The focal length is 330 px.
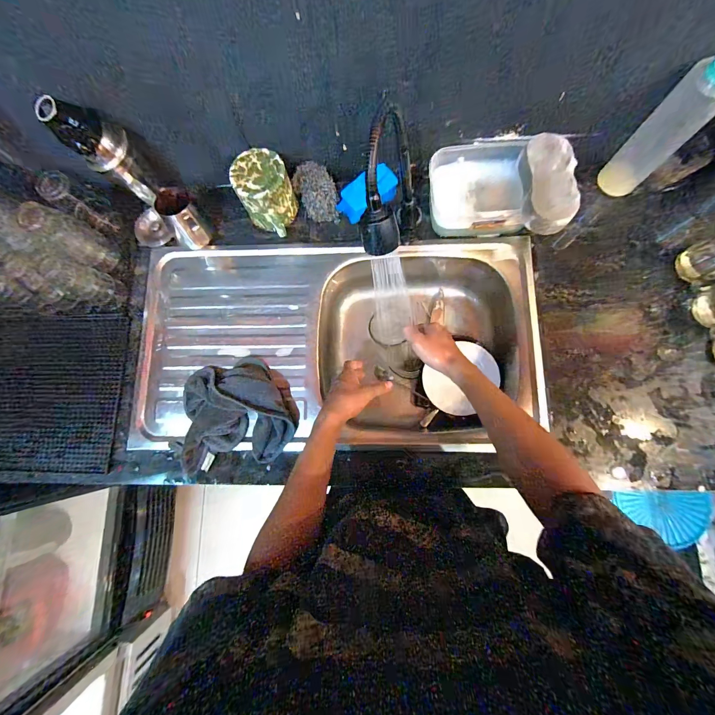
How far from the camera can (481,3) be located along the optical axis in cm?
48.6

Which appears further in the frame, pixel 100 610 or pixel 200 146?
pixel 100 610

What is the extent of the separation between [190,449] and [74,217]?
18.23 inches

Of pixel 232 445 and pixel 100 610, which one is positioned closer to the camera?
pixel 232 445

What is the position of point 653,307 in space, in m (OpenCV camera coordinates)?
(0.556, -0.093, 0.622)

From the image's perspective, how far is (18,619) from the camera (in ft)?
2.812

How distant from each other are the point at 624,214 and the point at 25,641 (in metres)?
1.803

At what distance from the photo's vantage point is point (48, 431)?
67.1cm

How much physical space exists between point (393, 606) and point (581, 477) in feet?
0.960

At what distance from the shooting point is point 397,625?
0.418 m

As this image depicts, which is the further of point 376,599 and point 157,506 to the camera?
point 157,506

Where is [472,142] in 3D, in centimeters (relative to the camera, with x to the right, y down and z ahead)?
(20.5, -38.3, 59.1)

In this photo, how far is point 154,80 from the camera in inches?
21.27

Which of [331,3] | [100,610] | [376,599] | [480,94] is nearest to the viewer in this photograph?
[376,599]

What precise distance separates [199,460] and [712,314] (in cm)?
92.6

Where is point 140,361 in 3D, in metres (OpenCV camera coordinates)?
(-0.419, 0.008, 0.629)

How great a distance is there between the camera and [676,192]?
0.632 m

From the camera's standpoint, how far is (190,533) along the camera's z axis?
52.82 inches

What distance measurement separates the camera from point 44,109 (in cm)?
47.1

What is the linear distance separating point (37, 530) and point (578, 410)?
4.510 feet

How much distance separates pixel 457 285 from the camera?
0.727 meters

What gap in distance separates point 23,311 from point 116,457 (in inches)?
13.08

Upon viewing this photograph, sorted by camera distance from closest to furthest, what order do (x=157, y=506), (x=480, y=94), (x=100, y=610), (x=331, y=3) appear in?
1. (x=331, y=3)
2. (x=480, y=94)
3. (x=100, y=610)
4. (x=157, y=506)
